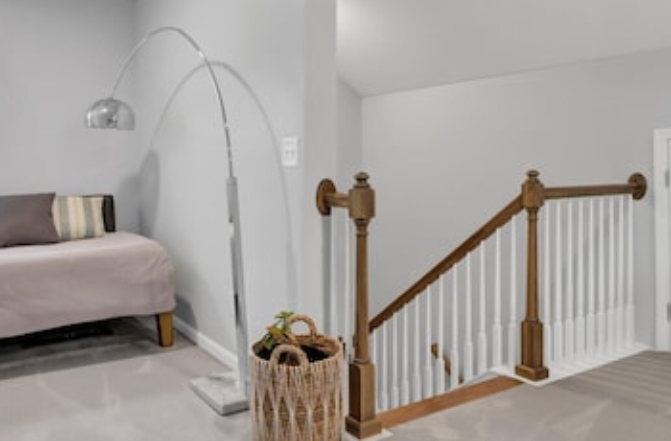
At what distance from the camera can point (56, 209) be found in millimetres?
3672

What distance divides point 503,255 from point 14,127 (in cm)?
352

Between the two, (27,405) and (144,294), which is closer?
(27,405)

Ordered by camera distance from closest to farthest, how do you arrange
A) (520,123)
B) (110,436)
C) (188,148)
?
(110,436), (188,148), (520,123)

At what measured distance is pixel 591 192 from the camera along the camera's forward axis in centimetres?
332

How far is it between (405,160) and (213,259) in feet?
7.46

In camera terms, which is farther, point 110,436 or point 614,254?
point 614,254

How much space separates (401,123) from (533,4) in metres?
1.77

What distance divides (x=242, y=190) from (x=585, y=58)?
2.29m

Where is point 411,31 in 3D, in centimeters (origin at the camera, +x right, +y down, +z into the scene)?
(50, -129, 404)

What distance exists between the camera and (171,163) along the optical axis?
3.70 metres

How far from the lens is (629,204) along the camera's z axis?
11.8 feet

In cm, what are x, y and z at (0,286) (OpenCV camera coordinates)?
(-168, 33, 289)

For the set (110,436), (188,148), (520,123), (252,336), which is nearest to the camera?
(110,436)

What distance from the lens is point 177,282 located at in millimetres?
3698

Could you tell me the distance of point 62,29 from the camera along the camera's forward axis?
3.98 meters

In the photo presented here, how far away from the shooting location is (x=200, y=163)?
3.33 m

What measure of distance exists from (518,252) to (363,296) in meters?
2.27

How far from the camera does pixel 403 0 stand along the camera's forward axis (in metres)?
3.71

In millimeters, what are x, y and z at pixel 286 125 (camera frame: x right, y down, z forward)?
(-218, -417, 2574)

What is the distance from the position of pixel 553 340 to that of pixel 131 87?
3206mm

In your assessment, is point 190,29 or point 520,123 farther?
point 520,123

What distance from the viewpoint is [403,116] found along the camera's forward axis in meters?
5.02
